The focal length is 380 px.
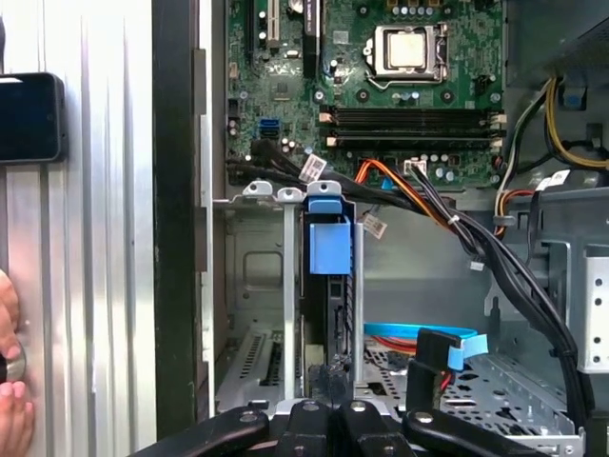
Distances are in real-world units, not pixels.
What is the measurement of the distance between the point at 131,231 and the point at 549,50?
382 mm

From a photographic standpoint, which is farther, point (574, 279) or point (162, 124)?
point (574, 279)

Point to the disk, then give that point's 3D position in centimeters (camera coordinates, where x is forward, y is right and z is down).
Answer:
(327, 276), at (20.1, 1.2, 2.3)

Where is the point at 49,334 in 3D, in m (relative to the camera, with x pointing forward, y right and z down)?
(0.356, -0.243, 0.097)

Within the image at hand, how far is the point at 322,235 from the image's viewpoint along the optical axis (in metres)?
0.20

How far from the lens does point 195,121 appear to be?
18.1 centimetres

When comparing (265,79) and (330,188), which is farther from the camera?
(265,79)

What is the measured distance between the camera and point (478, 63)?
0.33 metres

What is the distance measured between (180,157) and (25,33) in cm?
29.8

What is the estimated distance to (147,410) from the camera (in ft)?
1.18

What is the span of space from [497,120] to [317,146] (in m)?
0.15

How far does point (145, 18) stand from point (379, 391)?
0.38m

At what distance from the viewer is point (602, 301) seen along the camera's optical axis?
0.633 feet

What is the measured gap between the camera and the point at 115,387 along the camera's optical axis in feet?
1.17

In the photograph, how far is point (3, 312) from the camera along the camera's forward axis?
0.33m

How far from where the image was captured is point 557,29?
0.905 feet

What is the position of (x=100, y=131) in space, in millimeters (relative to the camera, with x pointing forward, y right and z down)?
(347, -190, -94)

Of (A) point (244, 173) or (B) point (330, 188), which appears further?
(A) point (244, 173)
